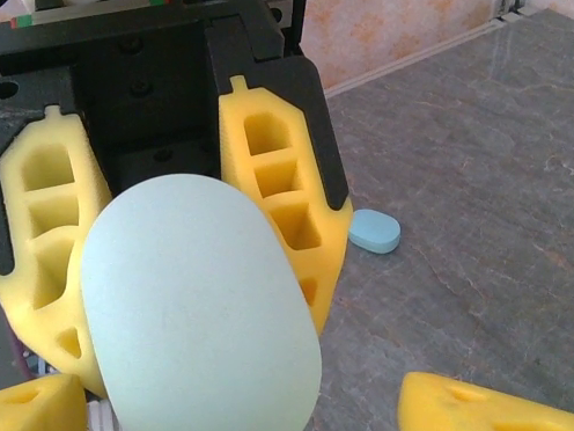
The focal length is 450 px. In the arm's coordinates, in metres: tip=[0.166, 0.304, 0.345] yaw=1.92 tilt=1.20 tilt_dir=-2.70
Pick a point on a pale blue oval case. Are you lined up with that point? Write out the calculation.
Pale blue oval case: at (374, 229)
Going straight down, the gripper lands at: (243, 394)
Offset right in the image ≈ 0.075 m
Offset up in the image ≈ 0.285 m
Image right, in the arm's axes = (cos(yaw), sin(yaw)) = (cos(1.92), sin(1.92)) = (-0.342, 0.940)
Image up, in the arm's axes = (-sin(yaw), cos(yaw)) = (-0.940, -0.342)
Move = offset right · image right + offset up · image up = 0.075 · (-0.342, 0.940) + 0.285 · (-0.940, -0.342) = (-0.294, -0.027) m
New position = tip + move = (0.166, 0.304) + (-0.294, -0.027) = (-0.128, 0.277) m
Length of the move = √((-0.294)² + (-0.027)²) = 0.295 m
Lined up (within 0.02 m)? 0.295 ≥ 0.02, so no
